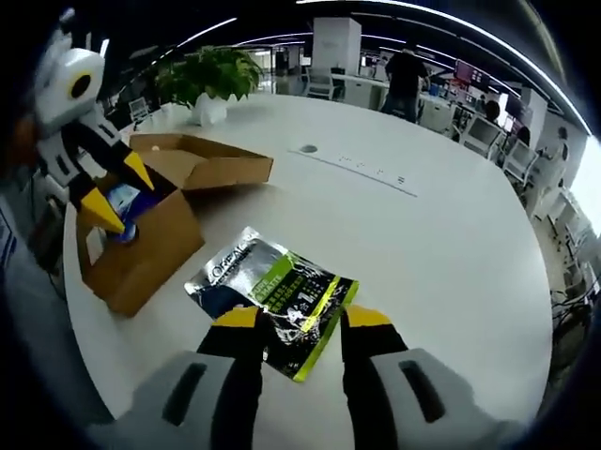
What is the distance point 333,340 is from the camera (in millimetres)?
163

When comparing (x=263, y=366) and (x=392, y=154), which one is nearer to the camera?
(x=263, y=366)

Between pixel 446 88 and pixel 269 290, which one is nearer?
pixel 269 290

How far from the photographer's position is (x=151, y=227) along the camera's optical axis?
0.160m

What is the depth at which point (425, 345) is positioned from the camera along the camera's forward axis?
148mm

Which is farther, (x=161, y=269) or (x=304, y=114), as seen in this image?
(x=304, y=114)

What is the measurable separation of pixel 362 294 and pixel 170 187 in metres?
0.251

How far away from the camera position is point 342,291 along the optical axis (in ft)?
0.650

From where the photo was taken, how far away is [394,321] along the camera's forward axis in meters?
0.172

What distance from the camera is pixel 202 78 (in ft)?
1.460

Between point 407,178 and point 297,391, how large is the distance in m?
0.403

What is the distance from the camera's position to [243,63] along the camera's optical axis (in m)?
0.488

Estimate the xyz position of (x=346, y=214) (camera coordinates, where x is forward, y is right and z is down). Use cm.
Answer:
(28.4, 6.7, -1.1)

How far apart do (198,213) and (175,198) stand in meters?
0.111

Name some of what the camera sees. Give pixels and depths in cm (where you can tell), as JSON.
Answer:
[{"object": "blue wipes pack", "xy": [122, 202]}, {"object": "round cable port", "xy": [308, 148]}, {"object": "open cardboard shoe box", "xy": [150, 239], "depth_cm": 16.2}, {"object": "potted plant", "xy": [211, 80], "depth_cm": 46.2}, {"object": "box lid", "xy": [207, 159]}, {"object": "white table", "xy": [442, 244], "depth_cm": 24.2}]

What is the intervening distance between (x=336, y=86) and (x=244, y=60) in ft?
9.093

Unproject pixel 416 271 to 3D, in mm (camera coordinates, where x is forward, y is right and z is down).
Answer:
(214, 145, 63)

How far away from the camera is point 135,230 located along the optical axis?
143 mm
